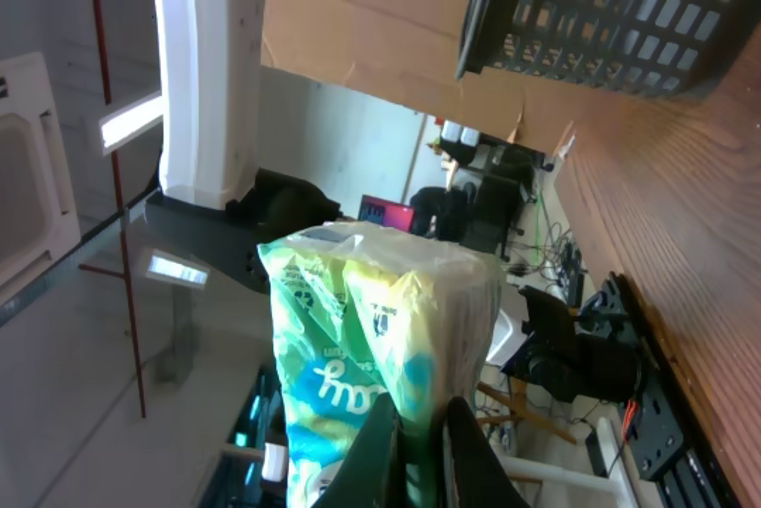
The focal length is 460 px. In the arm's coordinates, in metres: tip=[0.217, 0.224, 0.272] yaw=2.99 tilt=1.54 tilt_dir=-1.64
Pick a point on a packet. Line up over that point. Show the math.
Packet: at (369, 332)
Where the gripper would land: (436, 420)
Error right in the picture ≈ 0.017 m (as if seen from straight overhead; perspective puts the point's pixel left of the landing spot)
Error up in the picture ≈ 0.002 m
Picture right, in the arm's axes = (cos(yaw), sin(yaw)) = (cos(2.99), sin(2.99)) = (-0.989, 0.151)
Picture up, in the arm's axes = (-sin(yaw), cos(yaw)) = (-0.151, -0.989)
Move = error right · picture right + error up · picture up = 0.017 · (-0.989, 0.151) + 0.002 · (-0.151, -0.989) = (-0.017, 0.001) m
Target = tip + move = (0.217, 0.224) + (-0.017, 0.001) = (0.200, 0.225) m
Distance to move = √((-0.017)² + 0.001²) = 0.017 m
Lined up before the move (within 0.02 m)? 0.017 < 0.02, so yes
